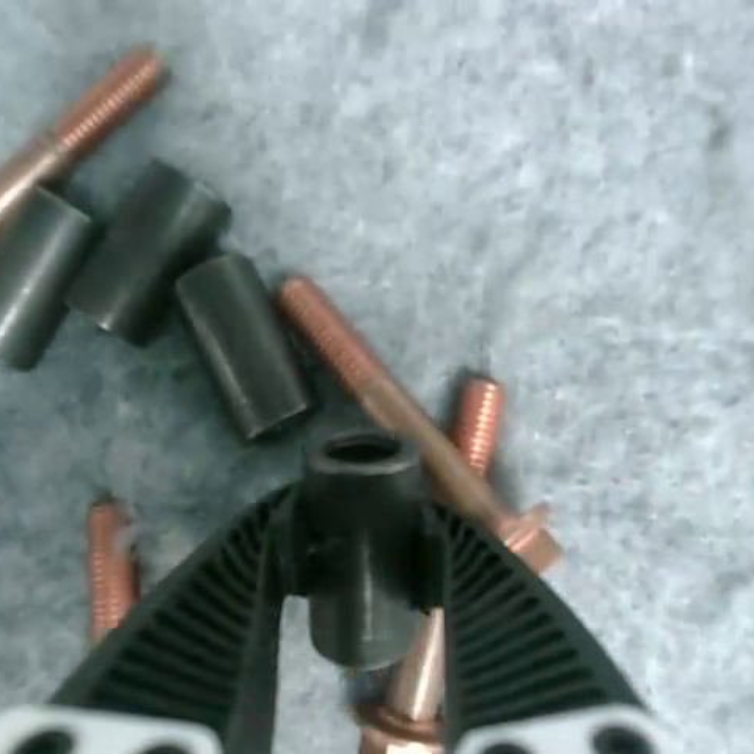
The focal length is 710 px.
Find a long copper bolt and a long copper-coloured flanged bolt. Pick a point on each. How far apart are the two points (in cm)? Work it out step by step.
Long copper bolt: pixel (310, 310), depth ≈ 13.9 cm
Long copper-coloured flanged bolt: pixel (110, 561), depth ≈ 13.9 cm
Gap in the image plane ≈ 6.3 cm
Depth gap = 13.9 − 13.9 = 0.0 cm
Straight-line distance = √(gap in the image plane² + depth gap²) = √(6.3² + 0.0²) = 6.3 cm
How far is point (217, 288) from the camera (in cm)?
13.4
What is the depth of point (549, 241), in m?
0.144
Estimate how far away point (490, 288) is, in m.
0.144
